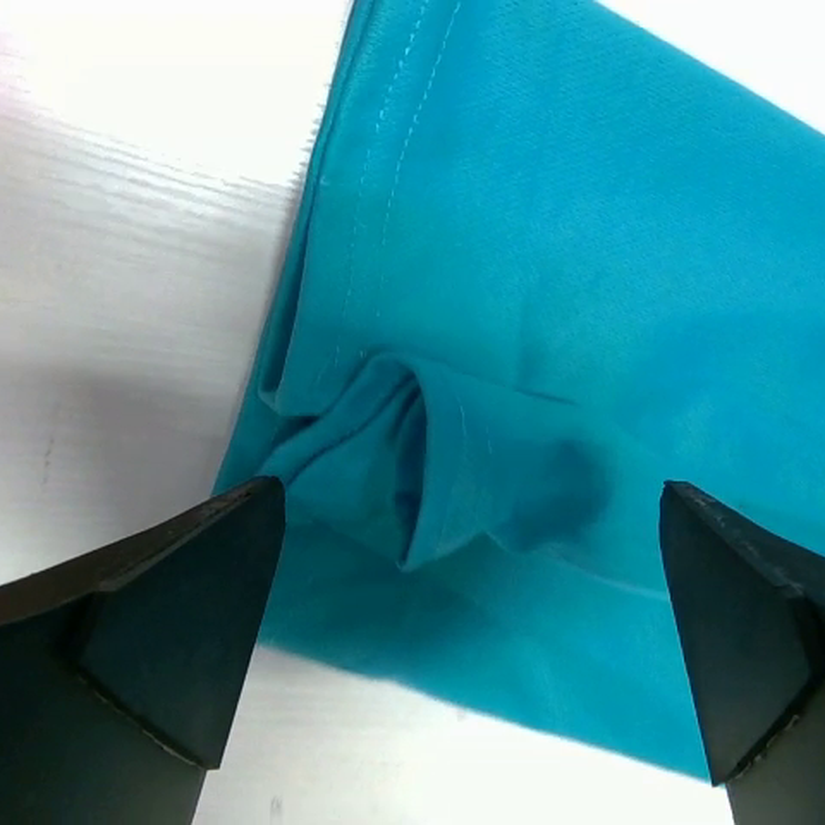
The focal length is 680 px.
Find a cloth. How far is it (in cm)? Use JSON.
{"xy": [583, 279], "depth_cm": 18.7}
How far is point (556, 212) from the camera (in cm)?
18.0
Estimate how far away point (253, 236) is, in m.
0.161
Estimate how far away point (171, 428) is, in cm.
16.9
